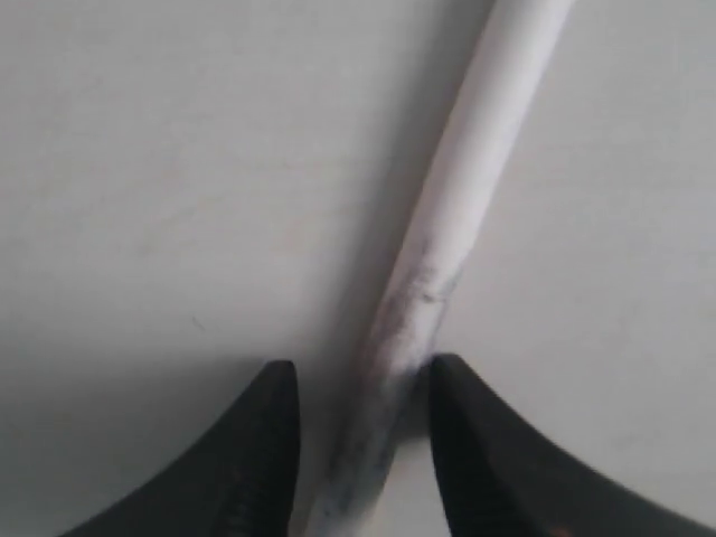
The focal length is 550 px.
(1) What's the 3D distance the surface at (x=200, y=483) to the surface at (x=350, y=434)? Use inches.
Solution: About 2 inches
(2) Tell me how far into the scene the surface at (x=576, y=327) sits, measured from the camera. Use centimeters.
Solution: About 12 centimeters
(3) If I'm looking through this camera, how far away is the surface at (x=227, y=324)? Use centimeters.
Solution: About 12 centimeters
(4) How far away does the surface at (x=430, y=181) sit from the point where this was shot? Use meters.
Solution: About 0.11 meters
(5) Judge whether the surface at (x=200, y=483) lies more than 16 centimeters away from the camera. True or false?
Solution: False
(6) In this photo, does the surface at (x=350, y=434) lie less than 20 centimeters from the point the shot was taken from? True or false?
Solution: True
